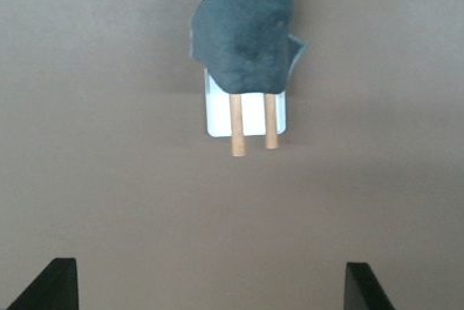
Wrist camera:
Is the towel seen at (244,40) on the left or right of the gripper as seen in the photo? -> Going by the photo, right.
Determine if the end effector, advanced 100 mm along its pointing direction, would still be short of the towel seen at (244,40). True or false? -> true
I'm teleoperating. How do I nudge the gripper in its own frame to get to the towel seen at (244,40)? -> It's 13 mm right, 113 mm up and 332 mm forward.
